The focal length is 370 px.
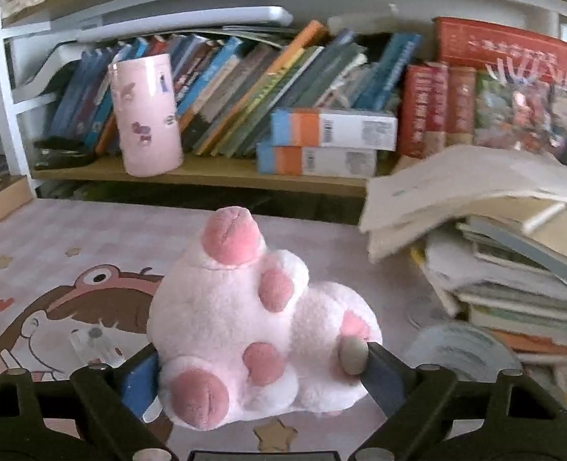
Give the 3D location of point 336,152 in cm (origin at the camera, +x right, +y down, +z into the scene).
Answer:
(6.4, -9.3, 44.8)

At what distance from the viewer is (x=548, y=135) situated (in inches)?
14.22

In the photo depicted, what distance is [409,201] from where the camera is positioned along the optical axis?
30.7 cm

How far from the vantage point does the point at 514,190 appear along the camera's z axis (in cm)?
25.2

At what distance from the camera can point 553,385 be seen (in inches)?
8.10

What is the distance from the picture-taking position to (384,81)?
44.3 centimetres

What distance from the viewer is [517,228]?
8.85 inches

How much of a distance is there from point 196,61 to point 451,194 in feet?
1.26

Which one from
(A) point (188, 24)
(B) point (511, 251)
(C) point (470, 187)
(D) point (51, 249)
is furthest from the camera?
(A) point (188, 24)

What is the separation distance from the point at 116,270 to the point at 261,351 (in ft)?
0.99

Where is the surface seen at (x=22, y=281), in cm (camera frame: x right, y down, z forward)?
(-29.2, 5.3, 35.0)

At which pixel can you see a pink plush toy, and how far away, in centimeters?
(256, 342), 11.8 centimeters

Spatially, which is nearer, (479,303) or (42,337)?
(479,303)

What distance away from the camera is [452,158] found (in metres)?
0.36

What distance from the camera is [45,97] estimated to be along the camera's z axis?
1.886 ft

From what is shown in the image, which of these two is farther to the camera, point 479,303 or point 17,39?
point 17,39

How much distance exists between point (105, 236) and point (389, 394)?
1.388ft

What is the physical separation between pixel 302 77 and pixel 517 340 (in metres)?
0.39
